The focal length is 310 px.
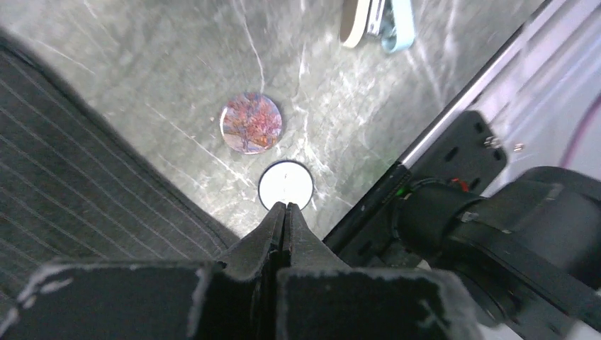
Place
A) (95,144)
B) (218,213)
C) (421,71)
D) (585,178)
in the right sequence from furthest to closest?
(421,71), (218,213), (95,144), (585,178)

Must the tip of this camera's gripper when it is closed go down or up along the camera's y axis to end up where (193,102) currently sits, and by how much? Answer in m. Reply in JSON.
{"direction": "up", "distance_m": 0.065}

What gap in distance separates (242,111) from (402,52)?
13.9 cm

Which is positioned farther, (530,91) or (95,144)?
(530,91)

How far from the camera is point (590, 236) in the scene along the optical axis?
0.135 metres

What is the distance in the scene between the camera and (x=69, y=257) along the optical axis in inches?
7.95

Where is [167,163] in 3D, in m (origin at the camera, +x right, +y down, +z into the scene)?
(-0.092, -0.006, 0.213)

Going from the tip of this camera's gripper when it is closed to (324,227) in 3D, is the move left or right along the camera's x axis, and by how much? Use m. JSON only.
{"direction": "right", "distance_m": 0.027}

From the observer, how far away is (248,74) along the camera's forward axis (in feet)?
0.712

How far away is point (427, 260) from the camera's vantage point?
0.222 metres

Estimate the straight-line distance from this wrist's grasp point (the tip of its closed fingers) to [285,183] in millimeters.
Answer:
89

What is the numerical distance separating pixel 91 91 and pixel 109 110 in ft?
0.050

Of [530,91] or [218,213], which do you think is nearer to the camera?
[218,213]

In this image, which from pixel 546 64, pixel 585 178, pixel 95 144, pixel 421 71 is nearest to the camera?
pixel 585 178

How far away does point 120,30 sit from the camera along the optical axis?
192 mm

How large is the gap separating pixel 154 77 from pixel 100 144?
0.056m

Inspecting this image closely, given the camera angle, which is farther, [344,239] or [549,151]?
[549,151]

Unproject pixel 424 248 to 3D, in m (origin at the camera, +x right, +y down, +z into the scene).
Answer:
(0.090, 0.055, 0.220)

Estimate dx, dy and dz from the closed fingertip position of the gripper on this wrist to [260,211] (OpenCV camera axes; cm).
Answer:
(-2.4, 1.3, 8.8)

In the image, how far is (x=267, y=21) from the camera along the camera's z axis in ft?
0.704

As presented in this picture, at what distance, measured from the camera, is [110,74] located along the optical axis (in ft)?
0.637

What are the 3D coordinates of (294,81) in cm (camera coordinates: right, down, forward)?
(-0.4, -6.7, 22.7)

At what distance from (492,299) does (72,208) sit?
250mm

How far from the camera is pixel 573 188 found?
14.9 centimetres

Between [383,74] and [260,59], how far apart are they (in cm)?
10.0

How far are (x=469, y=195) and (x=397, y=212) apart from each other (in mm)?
57

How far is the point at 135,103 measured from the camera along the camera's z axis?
20.1 centimetres
